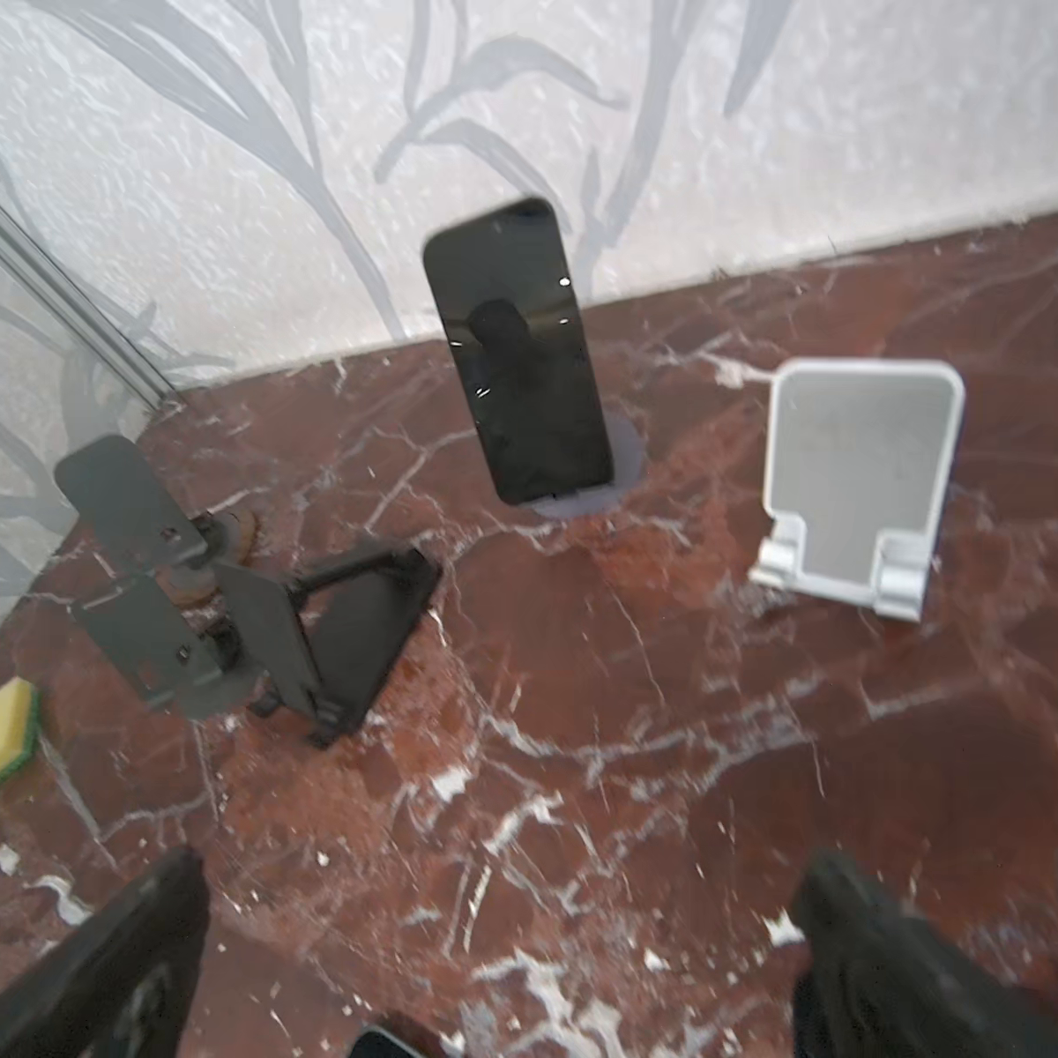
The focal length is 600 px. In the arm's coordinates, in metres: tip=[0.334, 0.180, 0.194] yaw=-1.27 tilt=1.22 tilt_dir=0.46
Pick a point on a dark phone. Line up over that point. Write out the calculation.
Dark phone: at (496, 270)
Spot straight below the gripper: (688, 998)
Gap right in the picture ≈ -0.011 m
Gap up in the picture ≈ 0.266 m
Picture right, in the arm's axes = (cos(yaw), sin(yaw)) = (cos(-1.27), sin(-1.27)) = (0.296, -0.955)
Picture up, in the arm's axes = (-sin(yaw), cos(yaw)) = (0.955, 0.296)
Move = gap right × picture right + gap up × picture up = -0.011 × (0.296, -0.955) + 0.266 × (0.955, 0.296) = (0.251, 0.089) m
Goal = tip + move = (0.334, 0.180) + (0.251, 0.089) = (0.585, 0.269) m
Length of the move = √(0.251² + 0.089²) = 0.266 m
Lined up already (within 0.02 m)? 0.266 ≥ 0.02, so no
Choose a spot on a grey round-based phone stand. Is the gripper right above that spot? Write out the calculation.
Grey round-based phone stand: at (602, 497)
Spot straight below the gripper: (688, 998)
Gap right in the picture ≈ 0.000 m
Gap up in the picture ≈ 0.237 m
Picture right, in the arm's axes = (cos(yaw), sin(yaw)) = (cos(-1.27), sin(-1.27)) = (0.296, -0.955)
Picture up, in the arm's axes = (-sin(yaw), cos(yaw)) = (0.955, 0.296)
Move = gap right × picture right + gap up × picture up = 0.000 × (0.296, -0.955) + 0.237 × (0.955, 0.296) = (0.226, 0.070) m
Goal = tip + move = (0.334, 0.180) + (0.226, 0.070) = (0.560, 0.250) m
Length of the move = √(0.226² + 0.070²) = 0.237 m
Lined up (within 0.02 m)? 0.237 ≥ 0.02, so no
